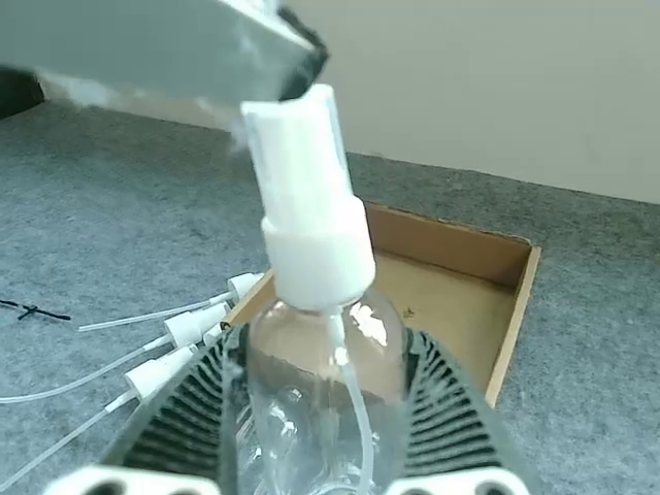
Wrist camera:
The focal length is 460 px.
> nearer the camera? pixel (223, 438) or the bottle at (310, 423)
Pixel (223, 438)
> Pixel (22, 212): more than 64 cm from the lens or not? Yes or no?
No
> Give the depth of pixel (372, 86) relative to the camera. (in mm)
470 mm
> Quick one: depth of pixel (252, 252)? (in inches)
15.2 in
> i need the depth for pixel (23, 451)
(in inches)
9.9 in
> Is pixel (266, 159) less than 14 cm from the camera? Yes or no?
Yes
